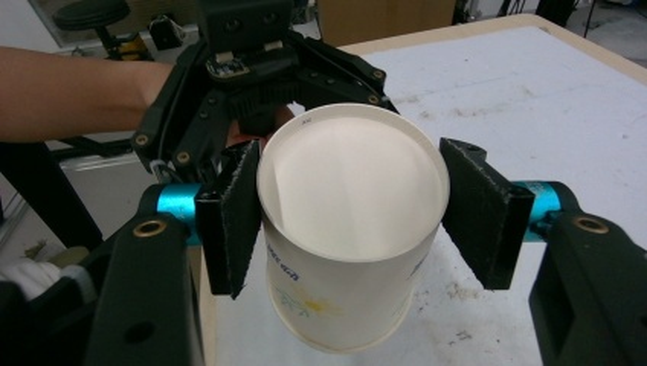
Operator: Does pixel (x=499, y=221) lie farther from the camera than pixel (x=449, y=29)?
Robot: No.
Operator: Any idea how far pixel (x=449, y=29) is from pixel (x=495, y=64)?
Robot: 6 inches.
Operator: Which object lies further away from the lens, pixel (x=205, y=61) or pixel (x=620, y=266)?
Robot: Pixel (x=205, y=61).
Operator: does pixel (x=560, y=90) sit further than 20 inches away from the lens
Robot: No.
